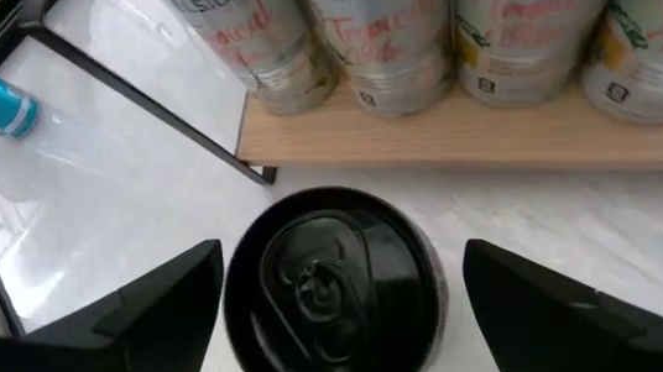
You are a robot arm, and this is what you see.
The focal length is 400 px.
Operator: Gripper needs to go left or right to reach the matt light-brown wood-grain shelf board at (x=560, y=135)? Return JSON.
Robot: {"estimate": "right"}
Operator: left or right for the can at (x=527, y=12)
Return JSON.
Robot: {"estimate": "right"}
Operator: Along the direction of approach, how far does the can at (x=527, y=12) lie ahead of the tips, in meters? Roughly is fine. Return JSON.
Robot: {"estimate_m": 0.06}
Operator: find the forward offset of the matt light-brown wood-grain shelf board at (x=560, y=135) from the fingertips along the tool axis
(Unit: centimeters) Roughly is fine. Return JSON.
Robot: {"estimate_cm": 9}
